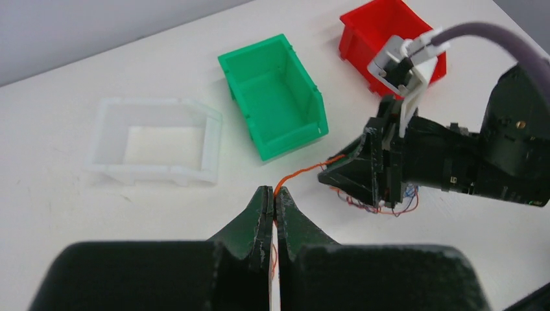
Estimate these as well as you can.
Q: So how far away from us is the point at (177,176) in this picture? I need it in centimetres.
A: 41.5 centimetres
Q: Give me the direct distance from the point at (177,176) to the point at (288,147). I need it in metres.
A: 0.174 metres
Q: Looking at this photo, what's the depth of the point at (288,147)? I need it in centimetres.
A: 44.9 centimetres
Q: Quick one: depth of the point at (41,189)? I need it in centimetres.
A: 46.2 centimetres
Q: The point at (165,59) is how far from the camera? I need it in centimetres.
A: 55.3 centimetres
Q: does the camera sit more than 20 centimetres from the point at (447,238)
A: yes
